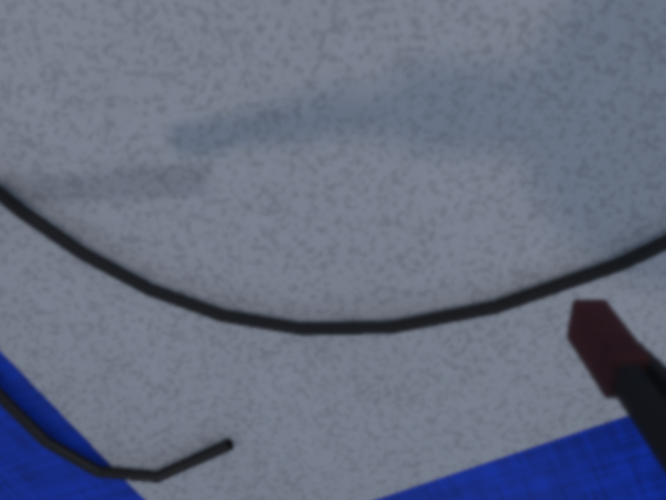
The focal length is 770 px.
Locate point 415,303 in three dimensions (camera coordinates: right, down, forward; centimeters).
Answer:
(2.3, 1.5, 22.2)

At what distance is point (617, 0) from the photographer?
0.568 ft

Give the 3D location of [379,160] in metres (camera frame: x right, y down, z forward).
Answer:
(0.011, -0.023, 0.195)

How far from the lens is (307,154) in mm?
193

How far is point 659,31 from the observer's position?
0.178 meters

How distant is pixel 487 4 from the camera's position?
6.78 inches

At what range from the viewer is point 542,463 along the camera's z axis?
0.860 feet

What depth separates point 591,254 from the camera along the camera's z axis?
0.702ft

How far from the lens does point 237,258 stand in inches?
8.30

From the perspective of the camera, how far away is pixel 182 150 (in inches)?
7.51

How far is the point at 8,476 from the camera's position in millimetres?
261
